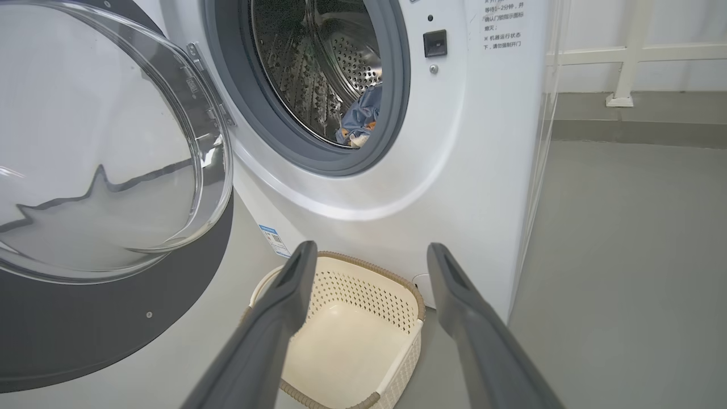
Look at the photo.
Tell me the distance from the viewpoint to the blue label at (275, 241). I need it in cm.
Depth: 71.4 cm.
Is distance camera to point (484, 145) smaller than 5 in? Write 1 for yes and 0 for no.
0
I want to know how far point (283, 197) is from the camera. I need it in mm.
Estimated at 547 mm.
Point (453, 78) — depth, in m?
Its depth is about 0.273 m.
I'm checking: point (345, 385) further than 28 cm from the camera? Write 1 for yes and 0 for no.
1
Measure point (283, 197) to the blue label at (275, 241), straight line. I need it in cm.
Around 21.1 cm, point to point.
